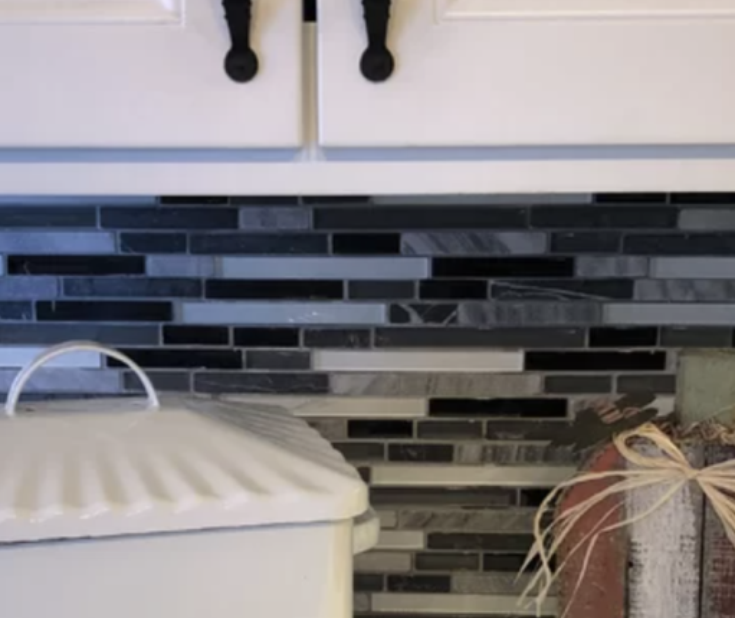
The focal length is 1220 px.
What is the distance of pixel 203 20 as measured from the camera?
682mm

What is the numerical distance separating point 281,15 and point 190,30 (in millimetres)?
50

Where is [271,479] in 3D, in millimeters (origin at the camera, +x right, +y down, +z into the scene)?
(-58, 103, 731)

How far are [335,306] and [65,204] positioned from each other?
236mm

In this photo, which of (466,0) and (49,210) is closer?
(466,0)

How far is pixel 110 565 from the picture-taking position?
70 cm

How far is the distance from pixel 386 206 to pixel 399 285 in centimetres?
7

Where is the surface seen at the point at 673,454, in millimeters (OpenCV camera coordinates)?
(206, 98, 823)

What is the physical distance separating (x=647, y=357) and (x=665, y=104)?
1.20 feet

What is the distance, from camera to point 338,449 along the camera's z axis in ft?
3.39

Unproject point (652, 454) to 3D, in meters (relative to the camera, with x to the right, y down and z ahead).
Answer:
(0.19, 0.10, 0.83)

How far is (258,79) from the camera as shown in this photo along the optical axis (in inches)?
27.2

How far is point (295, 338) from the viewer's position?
1018 mm

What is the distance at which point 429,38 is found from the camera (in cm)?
69

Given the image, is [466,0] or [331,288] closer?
[466,0]

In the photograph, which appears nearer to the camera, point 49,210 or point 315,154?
point 315,154

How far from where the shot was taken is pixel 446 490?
3.40 ft

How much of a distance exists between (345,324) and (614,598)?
12.6 inches

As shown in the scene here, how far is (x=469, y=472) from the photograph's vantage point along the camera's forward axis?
1.03 m

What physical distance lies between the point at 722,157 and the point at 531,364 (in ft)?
1.11

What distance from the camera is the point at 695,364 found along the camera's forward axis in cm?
86
